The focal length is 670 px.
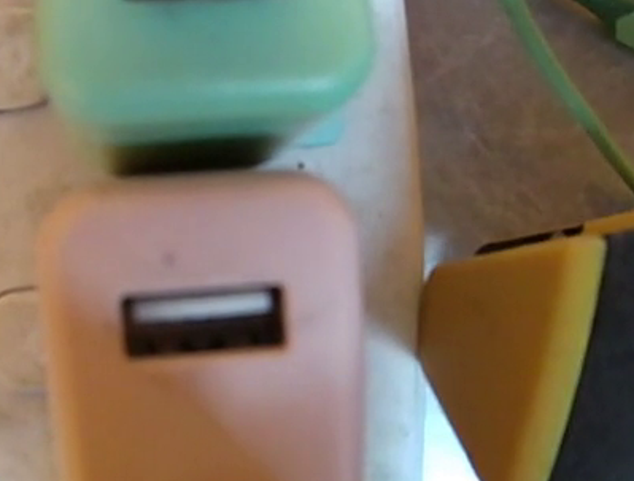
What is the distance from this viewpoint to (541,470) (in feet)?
0.231

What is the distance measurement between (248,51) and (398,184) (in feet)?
0.166

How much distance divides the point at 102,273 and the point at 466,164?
9.2 cm

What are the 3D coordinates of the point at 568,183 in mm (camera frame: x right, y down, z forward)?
(53, -12, 133)

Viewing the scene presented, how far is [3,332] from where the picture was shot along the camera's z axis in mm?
96

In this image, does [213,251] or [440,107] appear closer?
[213,251]

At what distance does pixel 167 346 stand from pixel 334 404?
0.052 ft

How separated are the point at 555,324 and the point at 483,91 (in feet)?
0.232

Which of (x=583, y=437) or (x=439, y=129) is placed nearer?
(x=583, y=437)

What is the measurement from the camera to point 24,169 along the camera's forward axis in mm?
92

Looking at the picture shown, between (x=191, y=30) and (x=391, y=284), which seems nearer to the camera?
(x=191, y=30)

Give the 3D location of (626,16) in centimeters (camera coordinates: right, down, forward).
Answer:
(6.5, -4.4, 12.0)

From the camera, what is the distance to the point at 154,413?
0.178ft

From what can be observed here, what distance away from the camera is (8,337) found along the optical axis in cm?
9.6

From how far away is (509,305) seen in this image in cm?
7.9

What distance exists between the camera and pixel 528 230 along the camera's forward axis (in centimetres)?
13.3

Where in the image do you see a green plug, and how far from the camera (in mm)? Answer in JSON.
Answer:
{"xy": [202, 57], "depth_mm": 53}

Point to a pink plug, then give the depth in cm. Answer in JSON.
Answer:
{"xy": [202, 411], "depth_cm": 5.5}

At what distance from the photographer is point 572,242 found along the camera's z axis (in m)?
0.069
